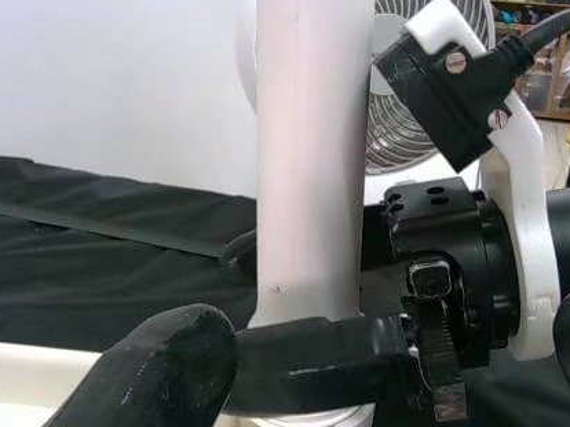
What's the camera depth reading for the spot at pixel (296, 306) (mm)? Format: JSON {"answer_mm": 221}
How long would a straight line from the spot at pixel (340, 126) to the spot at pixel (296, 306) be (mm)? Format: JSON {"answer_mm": 72}
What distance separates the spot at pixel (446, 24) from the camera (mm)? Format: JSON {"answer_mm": 145}
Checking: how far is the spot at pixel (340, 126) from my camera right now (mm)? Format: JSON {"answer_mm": 204}
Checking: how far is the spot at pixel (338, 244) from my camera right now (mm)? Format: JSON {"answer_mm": 215}
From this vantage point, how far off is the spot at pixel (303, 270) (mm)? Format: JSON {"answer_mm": 216}
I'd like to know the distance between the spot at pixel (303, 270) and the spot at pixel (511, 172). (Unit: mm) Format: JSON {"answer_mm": 91}
